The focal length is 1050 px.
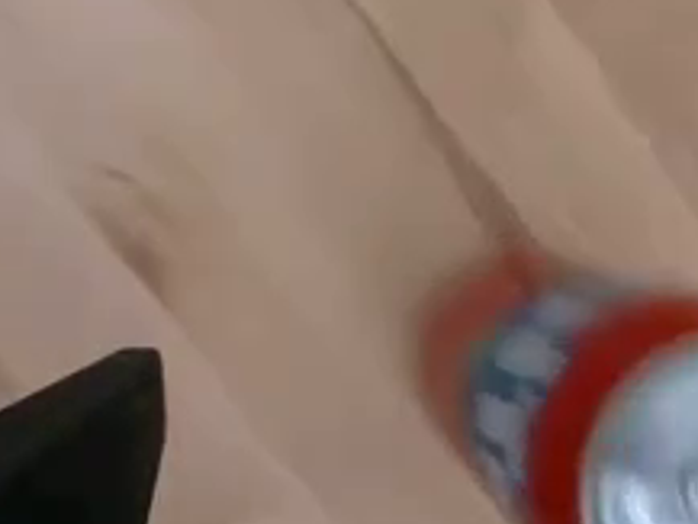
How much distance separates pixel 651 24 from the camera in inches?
11.74

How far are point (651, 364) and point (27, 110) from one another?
17.8 cm

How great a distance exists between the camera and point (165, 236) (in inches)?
11.29

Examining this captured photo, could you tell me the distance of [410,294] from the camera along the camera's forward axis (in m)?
0.298

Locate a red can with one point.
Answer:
(654, 470)

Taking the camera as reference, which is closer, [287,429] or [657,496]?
[657,496]

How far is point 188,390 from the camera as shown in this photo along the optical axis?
29.2cm

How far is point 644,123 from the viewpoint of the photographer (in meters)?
0.301

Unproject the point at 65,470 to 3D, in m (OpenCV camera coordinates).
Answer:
(-0.023, 0.017, 0.088)

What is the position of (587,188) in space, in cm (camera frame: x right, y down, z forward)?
(7.0, -2.2, 30.1)

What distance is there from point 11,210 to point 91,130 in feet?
0.097

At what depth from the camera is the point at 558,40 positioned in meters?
0.295

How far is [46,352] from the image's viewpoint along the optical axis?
286 mm

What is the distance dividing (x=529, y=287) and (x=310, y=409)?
72 millimetres

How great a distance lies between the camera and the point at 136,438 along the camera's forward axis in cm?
10.2

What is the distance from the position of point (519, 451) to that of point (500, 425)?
0.015 m

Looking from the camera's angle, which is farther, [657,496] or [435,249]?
[435,249]
